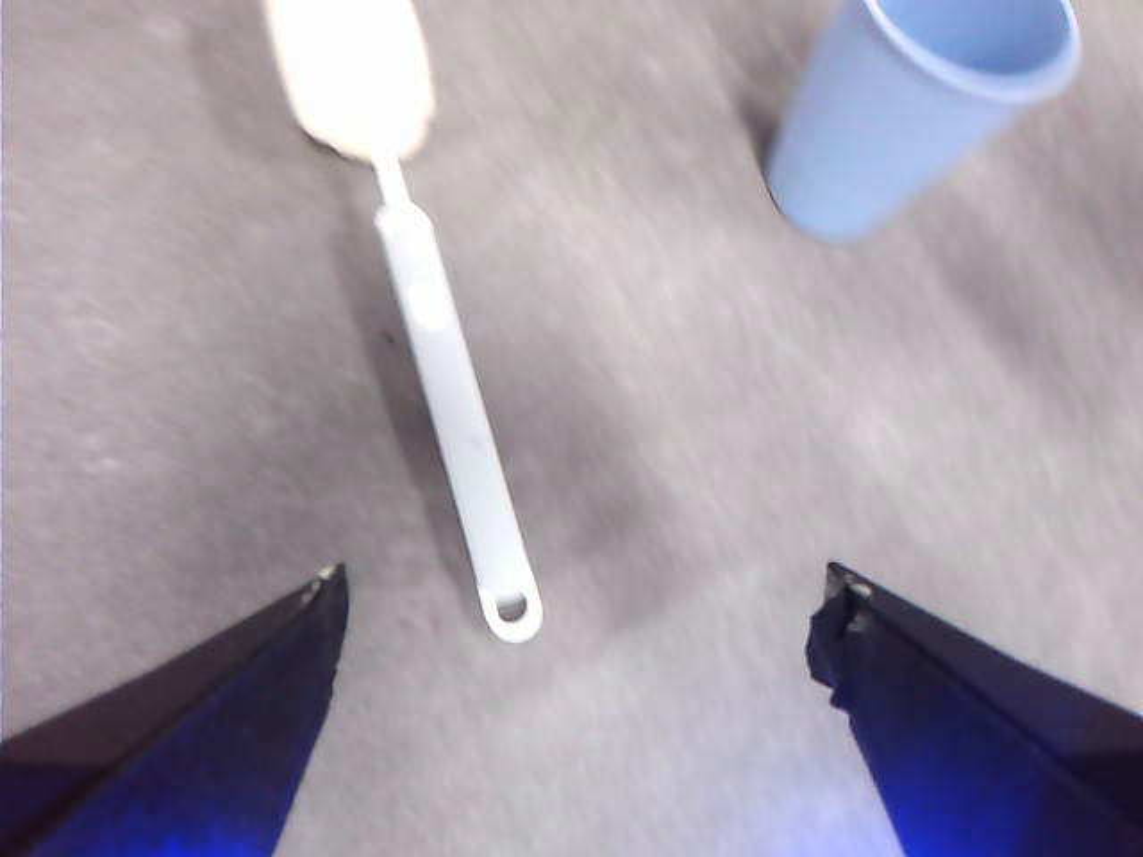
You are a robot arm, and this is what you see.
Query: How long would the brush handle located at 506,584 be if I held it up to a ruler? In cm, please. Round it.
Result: Estimated 17 cm.
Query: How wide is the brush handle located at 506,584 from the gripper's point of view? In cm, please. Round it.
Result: The brush handle located at 506,584: about 2 cm.
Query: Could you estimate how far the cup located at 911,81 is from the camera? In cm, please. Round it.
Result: Looks like 27 cm.
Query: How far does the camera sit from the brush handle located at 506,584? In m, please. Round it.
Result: 0.28 m.
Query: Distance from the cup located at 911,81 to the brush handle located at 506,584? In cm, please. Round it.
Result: About 22 cm, straight-line.
